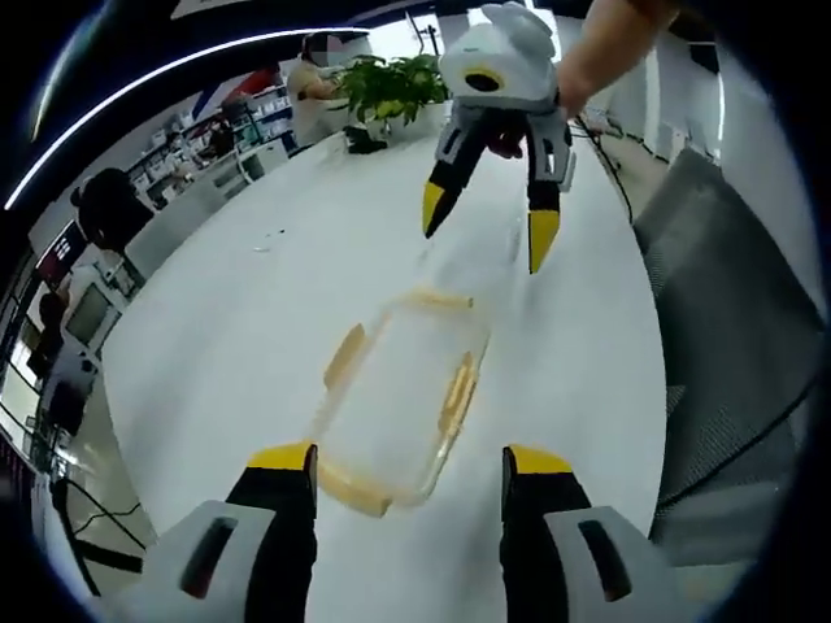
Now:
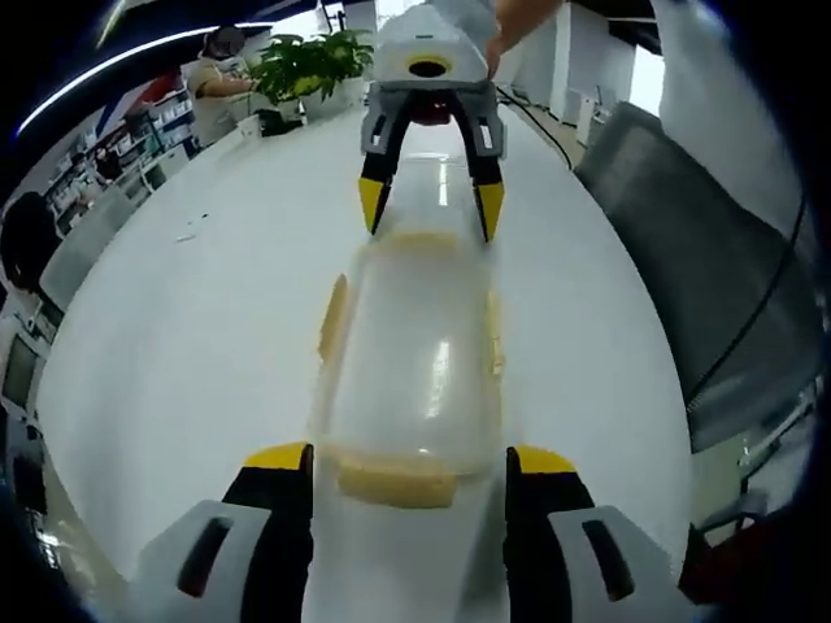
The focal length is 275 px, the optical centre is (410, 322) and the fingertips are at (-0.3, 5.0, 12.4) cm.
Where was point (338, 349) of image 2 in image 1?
[343, 382]
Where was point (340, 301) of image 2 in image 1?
[354, 345]
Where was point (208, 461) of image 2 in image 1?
[237, 438]
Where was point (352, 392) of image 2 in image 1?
[343, 419]
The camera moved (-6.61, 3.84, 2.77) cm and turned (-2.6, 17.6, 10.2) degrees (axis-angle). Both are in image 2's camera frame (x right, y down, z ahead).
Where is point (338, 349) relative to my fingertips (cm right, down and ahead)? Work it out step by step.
In image 1: (343, 382)
Lens distortion: small
With the camera's turn undone = (343, 382) rotated by (2.6, -17.6, -10.2) degrees = (258, 396)
Shift in x = 258 − 338 = -80 px
Pixels from centre = 258 − 410 = -152 px
Depth = (focal length × move right − pixels from centre × move ahead) ÷ shift = (275 × (-6.61) − (-152) × 2.77) ÷ (-80) = (-1817.75 − (-421.04)) ÷ (-80) = -1396.71 ÷ (-80) = 17.5 cm
Right of the camera = (x − centre x) × depth ÷ focal length = (338 − 410) × 17.5 ÷ 275 = -4.6 cm
Down from the camera = (y − centre y) × depth ÷ focal length = (349 − 322) × 17.5 ÷ 275 = 1.7 cm
From the fingertips = (right, down, depth) − fingertips = (-4.6, 1.7, 17.5) − (-0.3, 5.0, 12.4) = (-4.3, -3.3, 5.1) cm
Between the fingers? no
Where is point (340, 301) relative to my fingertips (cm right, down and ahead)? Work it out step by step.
In image 1: (354, 345)
Lens distortion: small
With the camera's turn undone = (354, 345) rotated by (2.6, -17.6, -10.2) degrees = (262, 353)
Shift in x = 262 − 340 = -78 px
Pixels from centre = 262 − 410 = -148 px
Depth = (focal length × move right − pixels from centre × move ahead) ÷ shift = (275 × (-6.61) − (-148) × 2.77) ÷ (-78) = (-1817.75 − (-409.96)) ÷ (-78) = -1407.79 ÷ (-78) = 18.0 cm
Right of the camera = (x − centre x) × depth ÷ focal length = (340 − 410) × 18.0 ÷ 275 = -4.6 cm
Down from the camera = (y − centre y) × depth ÷ focal length = (301 − 322) × 18.0 ÷ 275 = -1.4 cm
From the fingertips = (right, down, depth) − fingertips = (-4.6, -1.4, 18.0) − (-0.3, 5.0, 12.4) = (-4.3, -6.4, 5.6) cm
Between the fingers? no
